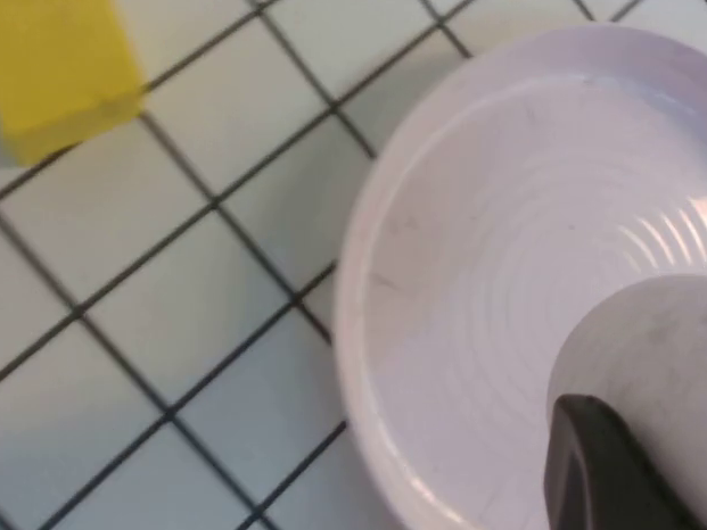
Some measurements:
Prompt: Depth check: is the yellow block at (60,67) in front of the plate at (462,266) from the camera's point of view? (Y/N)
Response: Y

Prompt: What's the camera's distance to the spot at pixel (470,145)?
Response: 26.4 centimetres

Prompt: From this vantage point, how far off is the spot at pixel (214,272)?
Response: 24.6 centimetres

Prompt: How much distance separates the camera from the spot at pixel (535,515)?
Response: 25.6 centimetres

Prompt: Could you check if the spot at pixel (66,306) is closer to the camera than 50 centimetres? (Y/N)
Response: Y

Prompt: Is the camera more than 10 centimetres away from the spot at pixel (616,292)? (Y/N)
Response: Y

